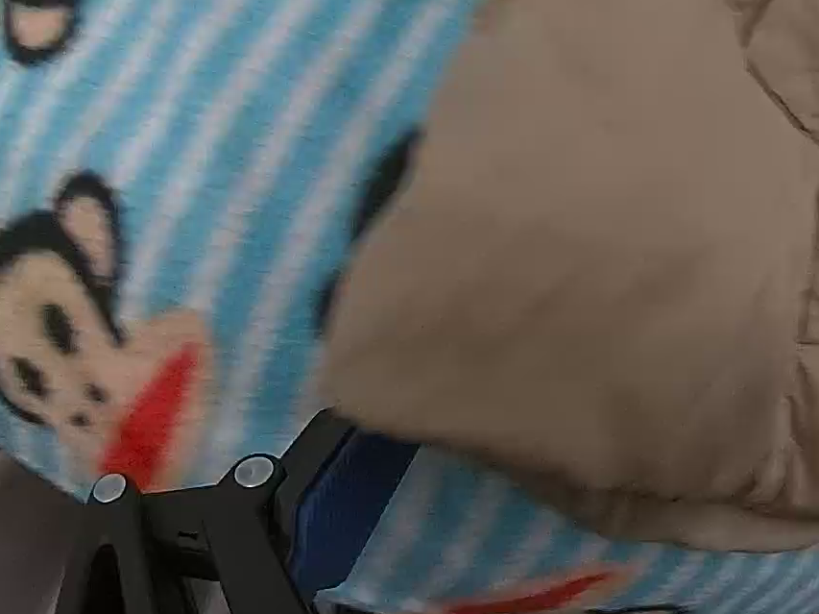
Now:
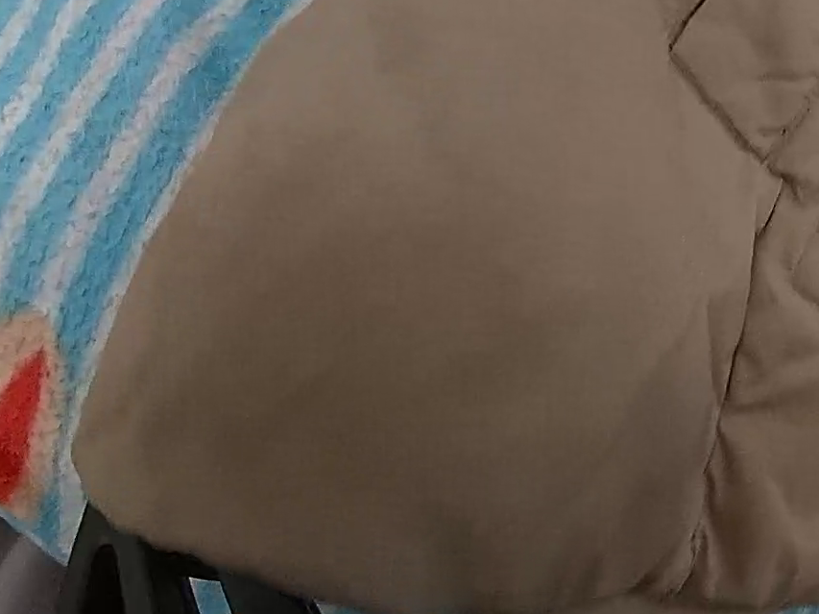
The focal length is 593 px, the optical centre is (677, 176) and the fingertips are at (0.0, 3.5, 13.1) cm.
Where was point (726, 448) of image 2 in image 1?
[804, 372]
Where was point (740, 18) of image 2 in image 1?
[790, 24]
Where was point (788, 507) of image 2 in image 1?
out of view
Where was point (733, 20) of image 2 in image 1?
[785, 26]
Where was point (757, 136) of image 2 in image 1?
[810, 120]
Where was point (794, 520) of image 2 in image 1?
out of view
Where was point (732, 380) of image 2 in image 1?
[805, 317]
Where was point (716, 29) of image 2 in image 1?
[773, 34]
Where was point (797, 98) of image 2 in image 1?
out of view
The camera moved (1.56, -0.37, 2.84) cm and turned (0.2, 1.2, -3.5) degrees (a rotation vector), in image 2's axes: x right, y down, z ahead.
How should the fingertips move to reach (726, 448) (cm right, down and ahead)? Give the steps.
Match in image 1: (804, 372)
Lens distortion: too large to triangulate
Depth ≈ 11.5 cm
Right of the camera ≈ 1.0 cm
Down from the camera ≈ 5.7 cm
Offset = (right, down, depth) − fingertips = (1.0, 5.7, 11.5) − (0.0, 3.5, 13.1) = (1.0, 2.2, -1.6) cm
Between the fingers? maybe
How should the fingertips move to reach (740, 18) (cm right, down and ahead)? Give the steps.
Match in image 1: (790, 24)
Lens distortion: small
Corrected for the turn = (790, 24) rotated by (-0.2, -1.2, 3.5) degrees = (786, 34)
Shift in x = 786 − 740 = 46 px
Pixels from centre = 786 − 677 = 109 px
Depth = (focal length × move right − pixels from centre × move ahead) ÷ shift = (593 × 1.56 − 109 × 2.84) ÷ 46 = (925.08 − 309.56) ÷ 46 = 615.52 ÷ 46 = 13.4 cm
Right of the camera ≈ 1.5 cm
Down from the camera ≈ -3.7 cm
Offset = (right, down, depth) − fingertips = (1.5, -3.7, 13.4) − (0.0, 3.5, 13.1) = (1.5, -7.2, 0.3) cm
Between the fingers? no
